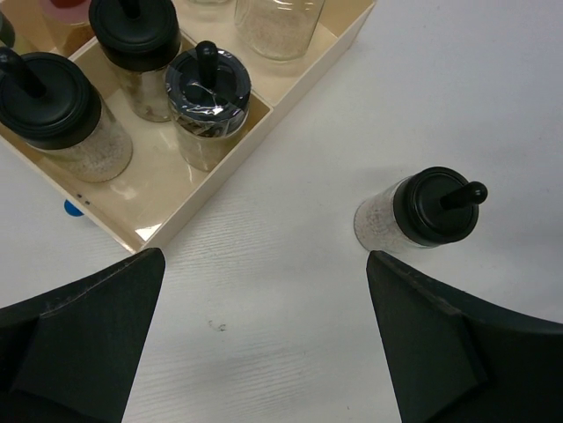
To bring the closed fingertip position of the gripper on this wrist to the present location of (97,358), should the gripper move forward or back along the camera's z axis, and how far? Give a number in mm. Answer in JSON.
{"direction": "back", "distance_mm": 52}

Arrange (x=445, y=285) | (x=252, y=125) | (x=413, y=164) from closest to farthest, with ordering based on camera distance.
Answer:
(x=445, y=285) < (x=252, y=125) < (x=413, y=164)

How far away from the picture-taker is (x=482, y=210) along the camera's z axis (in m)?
0.386

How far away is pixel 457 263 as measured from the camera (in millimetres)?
369

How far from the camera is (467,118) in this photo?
0.407 m

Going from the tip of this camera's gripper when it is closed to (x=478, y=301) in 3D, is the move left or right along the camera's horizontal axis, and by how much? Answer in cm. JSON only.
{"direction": "right", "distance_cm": 5.7}

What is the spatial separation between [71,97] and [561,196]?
51.3 cm

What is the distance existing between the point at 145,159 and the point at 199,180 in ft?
0.181

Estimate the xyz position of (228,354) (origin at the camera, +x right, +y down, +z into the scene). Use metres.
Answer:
(-0.046, 0.126, 0.316)

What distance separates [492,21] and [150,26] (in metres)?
0.436

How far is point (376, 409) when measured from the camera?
32.7cm

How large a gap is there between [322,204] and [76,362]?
0.292 m

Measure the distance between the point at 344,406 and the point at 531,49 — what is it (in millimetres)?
494

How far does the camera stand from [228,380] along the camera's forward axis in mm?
312

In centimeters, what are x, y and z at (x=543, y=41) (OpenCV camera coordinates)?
(35.0, -23.1, 44.8)

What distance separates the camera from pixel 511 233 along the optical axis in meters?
0.386

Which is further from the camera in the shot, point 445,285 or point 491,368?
point 445,285

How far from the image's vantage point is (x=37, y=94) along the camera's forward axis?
0.215 m

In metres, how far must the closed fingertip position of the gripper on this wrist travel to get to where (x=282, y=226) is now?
0.198

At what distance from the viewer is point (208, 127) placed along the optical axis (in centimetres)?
24.3

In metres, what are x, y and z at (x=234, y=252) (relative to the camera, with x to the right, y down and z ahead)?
(-0.042, 0.034, 0.335)

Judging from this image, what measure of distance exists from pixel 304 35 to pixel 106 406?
33.7 cm

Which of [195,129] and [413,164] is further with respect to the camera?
[413,164]

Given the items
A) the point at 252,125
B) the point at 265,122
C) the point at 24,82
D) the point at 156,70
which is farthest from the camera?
the point at 252,125

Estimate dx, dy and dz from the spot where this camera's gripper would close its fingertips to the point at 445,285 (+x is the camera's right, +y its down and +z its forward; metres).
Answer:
(0.055, 0.003, -0.050)

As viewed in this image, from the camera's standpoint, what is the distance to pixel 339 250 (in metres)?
0.351

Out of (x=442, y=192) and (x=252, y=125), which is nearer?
(x=442, y=192)
